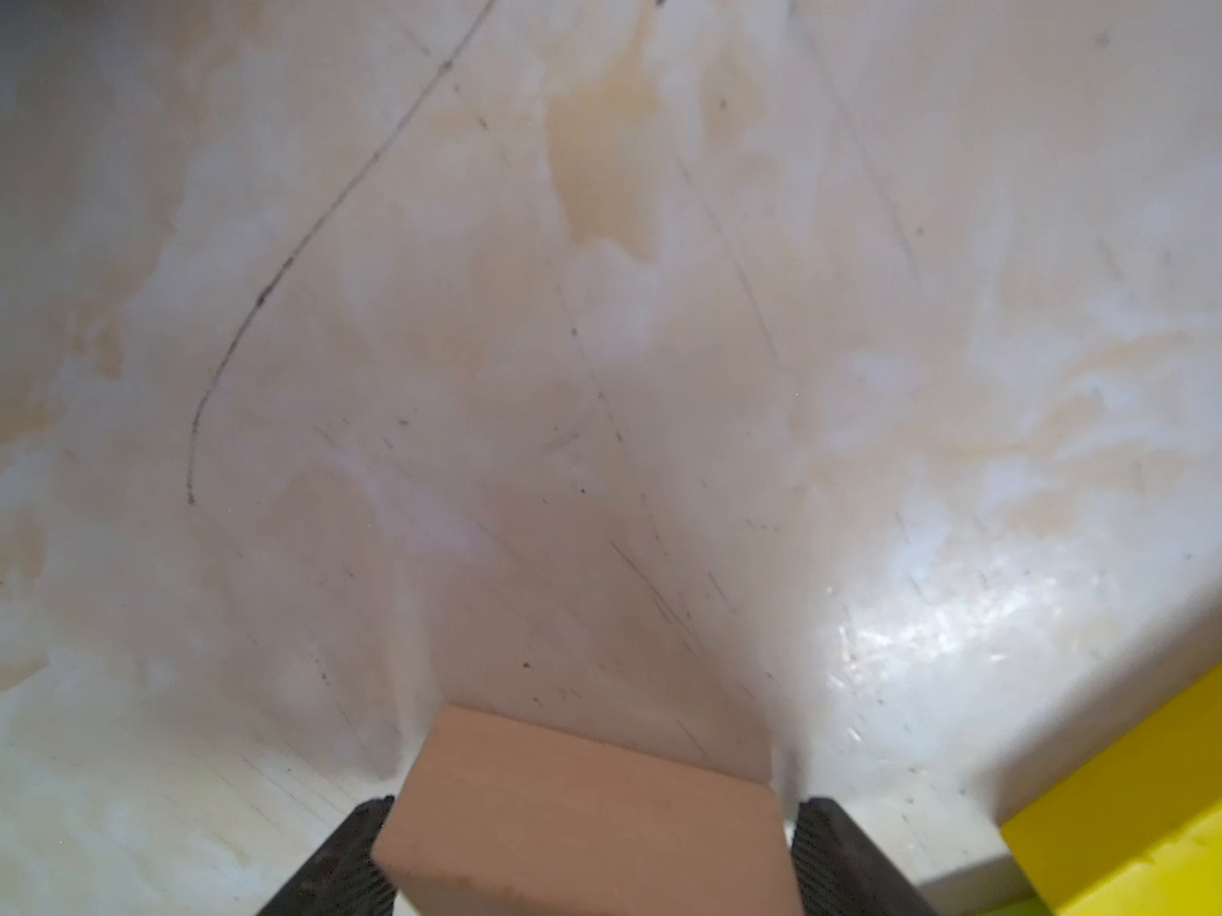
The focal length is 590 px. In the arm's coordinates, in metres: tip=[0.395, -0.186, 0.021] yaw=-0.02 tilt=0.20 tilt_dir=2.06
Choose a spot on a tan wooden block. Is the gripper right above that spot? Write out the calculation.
Tan wooden block: pixel (586, 865)
Spot straight below the gripper: (585, 837)
Error right in the image: about 0.002 m
Error up in the image: about 0.010 m, after correcting for the viewing angle (in raw pixels, the point is below the landing spot)
Image right, in the arm's axes = (cos(yaw), sin(yaw)) = (cos(-0.02), sin(-0.02)) = (1.000, -0.020)
Image up, in the arm's axes = (-sin(yaw), cos(yaw)) = (0.020, 1.000)
Move = error right * image right + error up * image up = 0.002 * (1.000, -0.020) + 0.010 * (0.020, 1.000) = (0.002, 0.010) m
Target = tip + move = (0.395, -0.186) + (0.002, 0.010) = (0.397, -0.176) m
Length of the move = sqrt(0.002^2 + 0.010^2) = 0.010 m
Lined up (within 0.02 m)? 0.010 < 0.02, so yes
